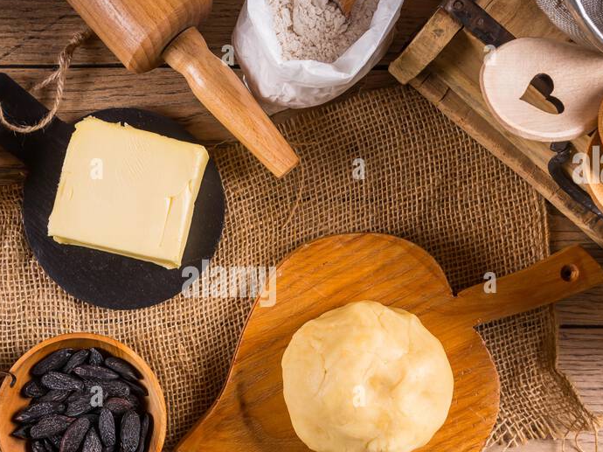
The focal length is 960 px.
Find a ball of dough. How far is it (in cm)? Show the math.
Position in the image: (366, 385)
Edge pixels: (280, 363), (448, 404)
Apparent span = sqrt((448 - 280)^2 + (404 - 363)^2) = 173 px
Actual span: about 10.6 cm
Depth = focal length * actual span / apparent span = 960 * 10.6 / 173 = 58.8 cm
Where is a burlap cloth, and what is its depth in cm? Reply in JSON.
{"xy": [261, 232], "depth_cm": 65.0}
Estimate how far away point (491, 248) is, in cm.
64.5
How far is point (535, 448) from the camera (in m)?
0.659
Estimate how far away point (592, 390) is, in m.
0.661
